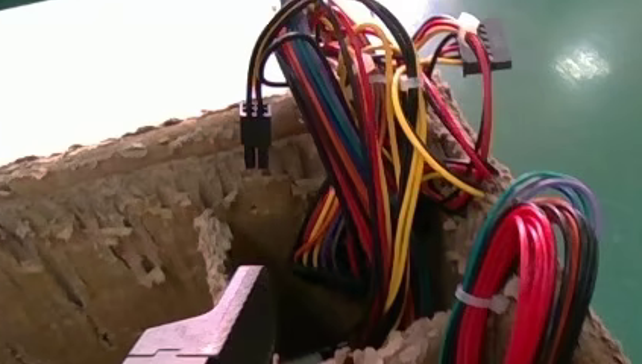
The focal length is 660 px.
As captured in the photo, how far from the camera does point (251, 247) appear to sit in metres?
0.27

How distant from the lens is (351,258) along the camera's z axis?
0.802ft

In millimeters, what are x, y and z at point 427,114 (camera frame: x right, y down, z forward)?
(33, -21, 203)

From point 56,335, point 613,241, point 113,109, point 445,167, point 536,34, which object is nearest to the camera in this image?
point 445,167

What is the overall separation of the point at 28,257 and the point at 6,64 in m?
0.60

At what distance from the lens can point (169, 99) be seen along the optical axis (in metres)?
0.69

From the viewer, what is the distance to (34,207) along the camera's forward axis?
0.790 feet

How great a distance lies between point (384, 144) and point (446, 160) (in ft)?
0.07

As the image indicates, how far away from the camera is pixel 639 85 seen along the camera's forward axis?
1.60m

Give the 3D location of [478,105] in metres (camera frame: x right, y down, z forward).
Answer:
(0.391, -0.189, 1.619)

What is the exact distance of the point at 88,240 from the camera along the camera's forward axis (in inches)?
9.92

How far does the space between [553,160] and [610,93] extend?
0.29 meters

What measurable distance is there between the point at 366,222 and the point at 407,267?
0.02m

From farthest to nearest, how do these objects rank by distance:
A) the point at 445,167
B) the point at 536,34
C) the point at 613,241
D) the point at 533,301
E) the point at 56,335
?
the point at 536,34 → the point at 613,241 → the point at 56,335 → the point at 445,167 → the point at 533,301

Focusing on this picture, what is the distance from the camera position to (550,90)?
64.22 inches

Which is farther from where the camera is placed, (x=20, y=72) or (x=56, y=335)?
(x=20, y=72)

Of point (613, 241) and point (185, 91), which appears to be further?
point (613, 241)

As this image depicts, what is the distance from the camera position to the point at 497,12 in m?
1.91

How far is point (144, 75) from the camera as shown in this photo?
73.3cm

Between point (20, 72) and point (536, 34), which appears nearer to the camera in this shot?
point (20, 72)

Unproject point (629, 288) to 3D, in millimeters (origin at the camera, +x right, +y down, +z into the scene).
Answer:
(592, 203, 1188)

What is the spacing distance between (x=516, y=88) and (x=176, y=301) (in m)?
1.51

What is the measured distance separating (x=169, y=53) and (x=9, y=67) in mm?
170
